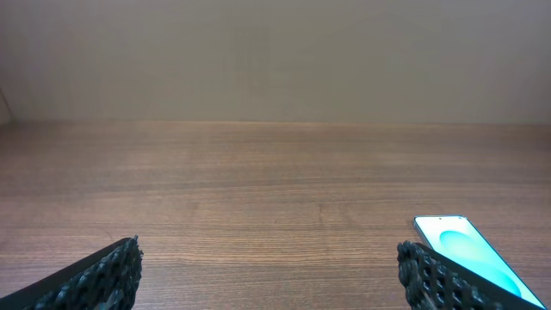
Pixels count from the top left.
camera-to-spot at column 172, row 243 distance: 318 mm
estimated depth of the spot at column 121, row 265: 84 mm
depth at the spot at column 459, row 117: 641 mm
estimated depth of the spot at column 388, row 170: 465 mm
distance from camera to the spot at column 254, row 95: 603 mm
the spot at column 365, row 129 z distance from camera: 603 mm
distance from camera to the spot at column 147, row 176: 431 mm
